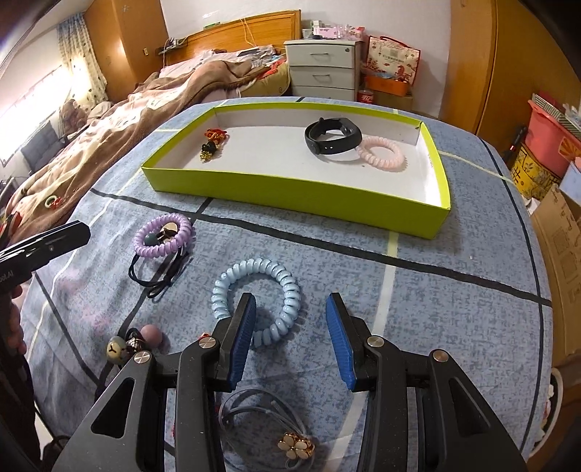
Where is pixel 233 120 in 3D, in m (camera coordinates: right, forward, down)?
(-0.078, 0.272, -0.173)

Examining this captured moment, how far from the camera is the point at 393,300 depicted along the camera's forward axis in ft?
0.39

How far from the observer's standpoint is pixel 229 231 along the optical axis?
6.34 inches

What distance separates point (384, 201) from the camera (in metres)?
0.13

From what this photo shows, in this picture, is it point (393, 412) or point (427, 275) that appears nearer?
point (393, 412)

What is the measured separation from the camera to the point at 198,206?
0.19 meters

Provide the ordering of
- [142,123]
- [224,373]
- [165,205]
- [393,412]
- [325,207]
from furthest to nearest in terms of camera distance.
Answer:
[142,123] → [165,205] → [325,207] → [224,373] → [393,412]

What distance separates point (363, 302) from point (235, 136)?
0.797 feet

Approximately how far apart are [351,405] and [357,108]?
0.27 metres

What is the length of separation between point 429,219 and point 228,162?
193 mm

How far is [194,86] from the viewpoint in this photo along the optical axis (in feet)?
2.01

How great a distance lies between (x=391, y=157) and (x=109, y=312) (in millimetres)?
292

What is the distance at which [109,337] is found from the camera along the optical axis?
11.4 centimetres

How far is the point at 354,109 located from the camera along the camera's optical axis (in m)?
0.21

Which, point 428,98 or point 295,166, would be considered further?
point 428,98

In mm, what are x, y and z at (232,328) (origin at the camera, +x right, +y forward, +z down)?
(-23, 87, 35)

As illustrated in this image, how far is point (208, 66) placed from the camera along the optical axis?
0.71m
